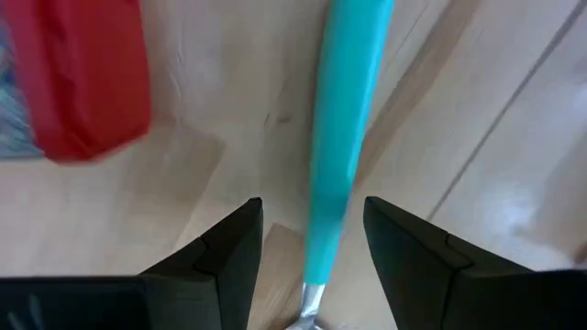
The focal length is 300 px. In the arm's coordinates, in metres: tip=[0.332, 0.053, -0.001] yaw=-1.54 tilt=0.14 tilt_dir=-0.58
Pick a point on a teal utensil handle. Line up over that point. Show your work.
Teal utensil handle: pixel (344, 137)
Where the gripper would land: (321, 214)
Offset right in the image ≈ 0.007 m
Offset up in the image ≈ 0.028 m
Image right, in the arm's axes = (cos(yaw), sin(yaw)) = (cos(-1.54), sin(-1.54)) = (0.031, -1.000)
Image up, in the arm's axes = (-sin(yaw), cos(yaw)) = (1.000, 0.031)
Move = offset right × image right + offset up × image up = 0.007 × (0.031, -1.000) + 0.028 × (1.000, 0.031) = (0.028, -0.006) m
Goal = tip + move = (0.332, 0.053) + (0.028, -0.006) = (0.360, 0.047) m
Length of the move = √(0.028² + (-0.006)²) = 0.029 m
Already lined up (within 0.02 m)? 0.029 ≥ 0.02, so no
